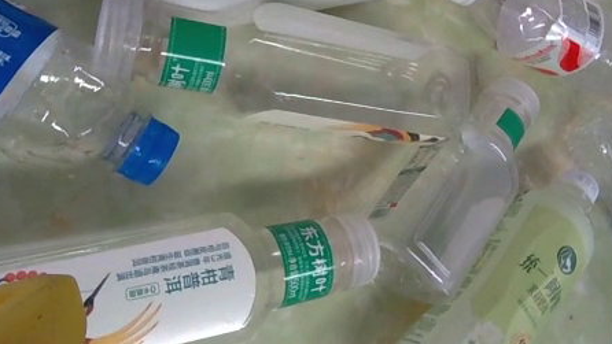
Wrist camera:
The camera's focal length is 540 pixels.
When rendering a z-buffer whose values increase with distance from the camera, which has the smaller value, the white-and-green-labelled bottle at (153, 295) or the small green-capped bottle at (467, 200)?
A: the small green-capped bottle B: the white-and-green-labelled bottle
B: the white-and-green-labelled bottle
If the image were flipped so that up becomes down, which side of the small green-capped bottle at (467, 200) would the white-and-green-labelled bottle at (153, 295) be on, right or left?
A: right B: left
B: left
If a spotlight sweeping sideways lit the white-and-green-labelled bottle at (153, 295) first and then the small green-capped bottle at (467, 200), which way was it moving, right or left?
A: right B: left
A: right
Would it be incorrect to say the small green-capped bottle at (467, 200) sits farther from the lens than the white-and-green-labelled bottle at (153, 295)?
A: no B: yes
A: no
